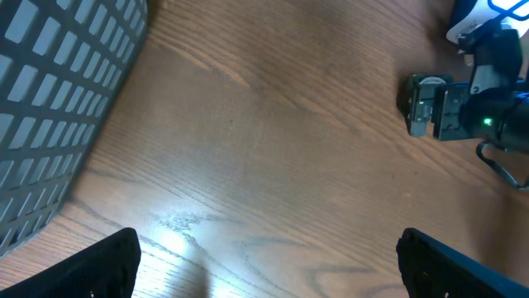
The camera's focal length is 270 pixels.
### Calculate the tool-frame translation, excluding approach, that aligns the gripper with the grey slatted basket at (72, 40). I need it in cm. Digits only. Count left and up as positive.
[+16, +6]

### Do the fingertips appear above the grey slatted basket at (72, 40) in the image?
no

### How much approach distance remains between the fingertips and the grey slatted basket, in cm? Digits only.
16

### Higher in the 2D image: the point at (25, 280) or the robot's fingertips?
the robot's fingertips

